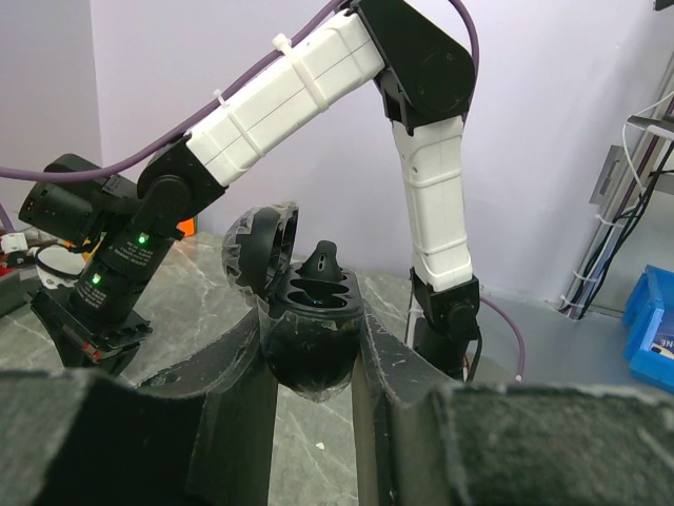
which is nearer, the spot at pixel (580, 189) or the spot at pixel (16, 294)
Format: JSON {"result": "spot at pixel (16, 294)"}
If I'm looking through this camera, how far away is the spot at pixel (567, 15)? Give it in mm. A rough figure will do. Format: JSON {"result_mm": 624}
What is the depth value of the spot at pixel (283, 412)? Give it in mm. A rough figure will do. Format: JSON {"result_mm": 56}
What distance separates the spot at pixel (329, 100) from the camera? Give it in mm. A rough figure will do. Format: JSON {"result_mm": 358}
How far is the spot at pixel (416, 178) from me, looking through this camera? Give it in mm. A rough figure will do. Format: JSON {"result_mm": 410}
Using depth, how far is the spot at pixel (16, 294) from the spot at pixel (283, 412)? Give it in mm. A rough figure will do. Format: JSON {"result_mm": 632}
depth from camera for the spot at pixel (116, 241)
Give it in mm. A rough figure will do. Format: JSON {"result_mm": 375}
